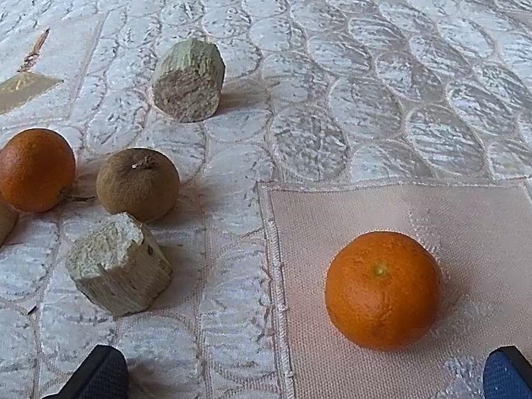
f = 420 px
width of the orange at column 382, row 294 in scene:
3.0 cm
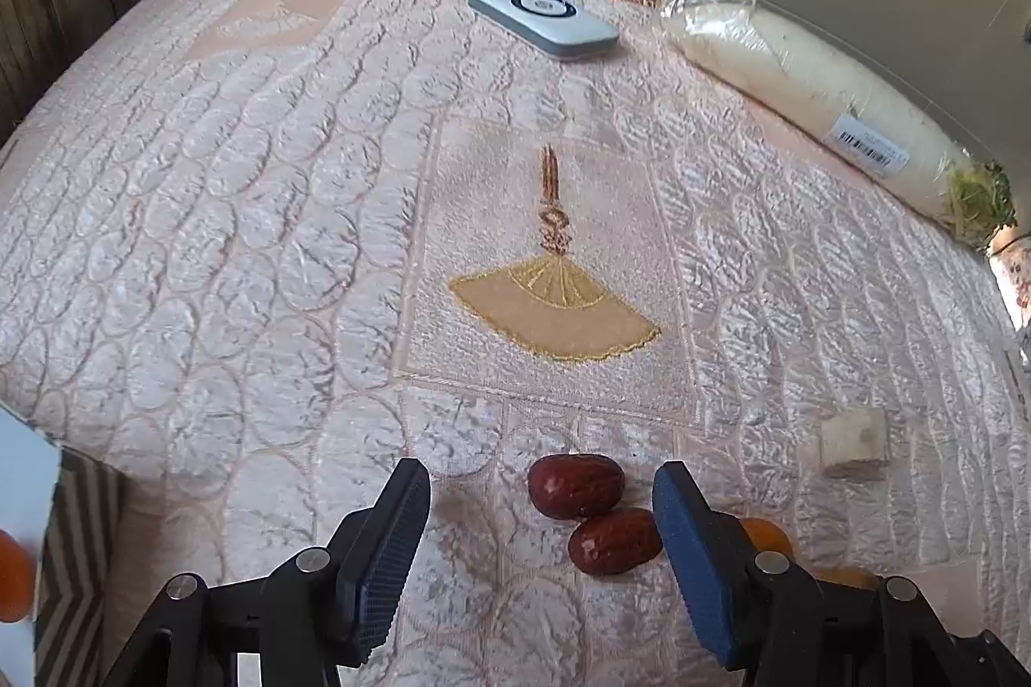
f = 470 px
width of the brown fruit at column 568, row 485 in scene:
1.8 cm
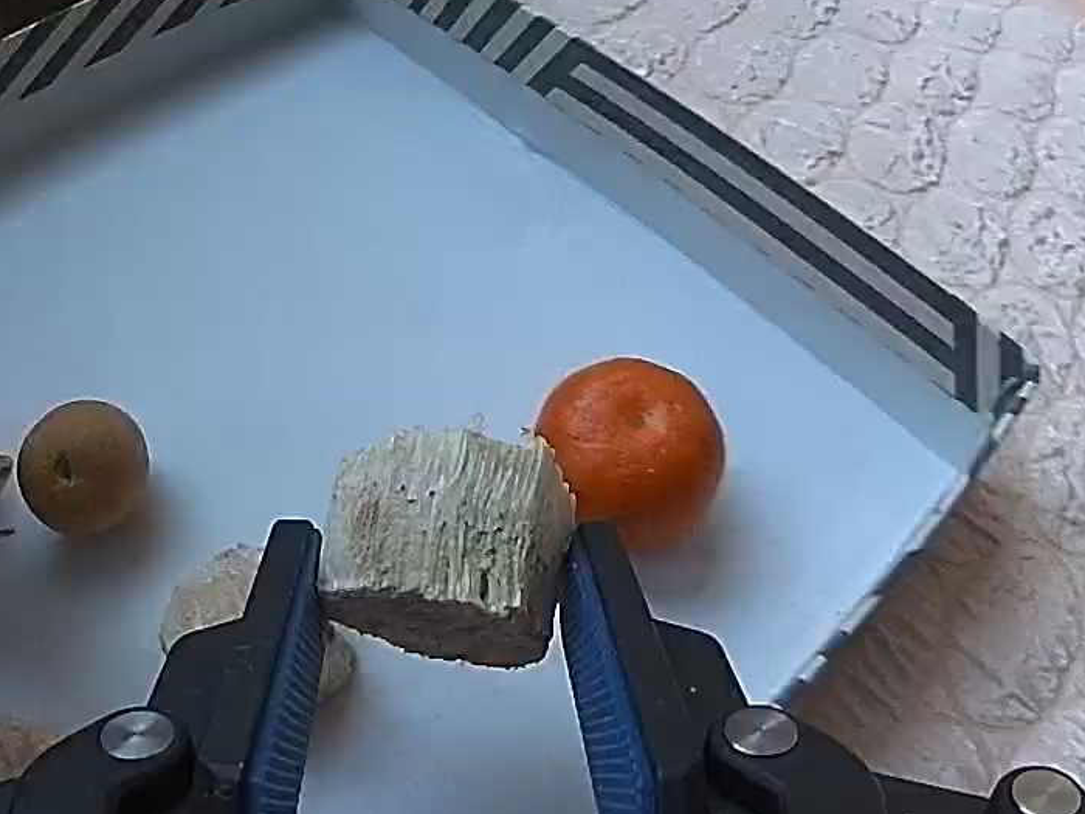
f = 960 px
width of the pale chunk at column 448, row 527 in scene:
2.8 cm
